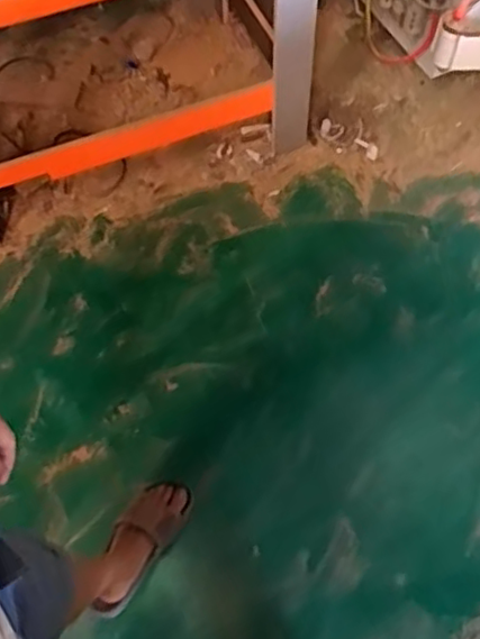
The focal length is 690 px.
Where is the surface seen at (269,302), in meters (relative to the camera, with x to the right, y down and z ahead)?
(0.069, -0.046, 1.652)

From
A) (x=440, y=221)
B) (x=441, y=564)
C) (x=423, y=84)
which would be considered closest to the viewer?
(x=441, y=564)

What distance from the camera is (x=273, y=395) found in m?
1.564

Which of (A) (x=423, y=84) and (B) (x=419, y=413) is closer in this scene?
(B) (x=419, y=413)

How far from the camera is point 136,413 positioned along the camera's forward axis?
5.098 ft

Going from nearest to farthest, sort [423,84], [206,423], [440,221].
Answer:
[206,423] < [440,221] < [423,84]

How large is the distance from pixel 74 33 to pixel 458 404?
1.539m

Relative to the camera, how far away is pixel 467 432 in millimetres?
1498

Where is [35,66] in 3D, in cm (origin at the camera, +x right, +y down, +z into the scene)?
(-62.8, -77.8, 203.4)

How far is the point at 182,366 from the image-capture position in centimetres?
158.8

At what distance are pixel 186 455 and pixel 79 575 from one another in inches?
14.76

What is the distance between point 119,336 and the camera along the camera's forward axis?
163.4 cm

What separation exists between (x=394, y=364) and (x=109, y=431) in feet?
2.134

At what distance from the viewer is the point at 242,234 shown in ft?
5.719

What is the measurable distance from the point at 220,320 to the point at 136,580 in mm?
580

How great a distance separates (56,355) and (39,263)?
255 mm

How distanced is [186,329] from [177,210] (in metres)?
0.341

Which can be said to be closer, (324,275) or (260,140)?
(324,275)

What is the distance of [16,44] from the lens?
6.641 ft

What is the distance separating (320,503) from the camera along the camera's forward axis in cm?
145.7

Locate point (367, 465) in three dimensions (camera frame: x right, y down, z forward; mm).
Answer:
(264, 298, 1483)

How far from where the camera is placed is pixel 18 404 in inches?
60.89

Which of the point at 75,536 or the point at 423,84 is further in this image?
the point at 423,84
